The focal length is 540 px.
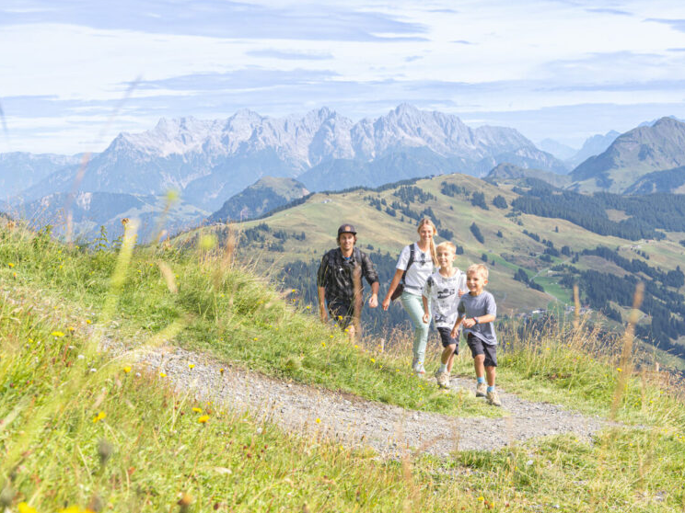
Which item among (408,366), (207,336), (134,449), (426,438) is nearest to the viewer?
(134,449)

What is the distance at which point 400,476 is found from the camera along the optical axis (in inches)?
198

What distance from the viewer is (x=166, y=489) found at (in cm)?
294

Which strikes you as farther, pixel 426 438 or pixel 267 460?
pixel 426 438

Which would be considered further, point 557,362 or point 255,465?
point 557,362

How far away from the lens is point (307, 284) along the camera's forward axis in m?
11.4

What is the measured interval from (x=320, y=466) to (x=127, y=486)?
2.05 m

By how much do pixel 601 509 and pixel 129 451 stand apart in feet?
16.0

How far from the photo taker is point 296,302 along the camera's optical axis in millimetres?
11854

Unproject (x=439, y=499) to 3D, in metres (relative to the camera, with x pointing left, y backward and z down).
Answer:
(-0.86, -4.86, 2.17)

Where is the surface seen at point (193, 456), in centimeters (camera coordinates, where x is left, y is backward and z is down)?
(96, -349, 129)

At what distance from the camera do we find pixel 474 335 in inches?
380

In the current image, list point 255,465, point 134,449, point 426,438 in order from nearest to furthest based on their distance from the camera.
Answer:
point 134,449 → point 255,465 → point 426,438

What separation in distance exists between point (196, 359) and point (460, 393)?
4552 millimetres

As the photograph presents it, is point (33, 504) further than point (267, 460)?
No

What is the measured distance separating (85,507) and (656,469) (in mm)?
7214

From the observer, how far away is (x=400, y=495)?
4365 mm

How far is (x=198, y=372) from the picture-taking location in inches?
291

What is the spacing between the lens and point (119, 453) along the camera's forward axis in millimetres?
2994

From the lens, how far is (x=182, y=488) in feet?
9.88

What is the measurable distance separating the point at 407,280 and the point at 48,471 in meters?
8.80

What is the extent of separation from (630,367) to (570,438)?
3558 millimetres

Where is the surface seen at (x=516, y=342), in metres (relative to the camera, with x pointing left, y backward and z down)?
(-4.29, -13.55, 2.13)
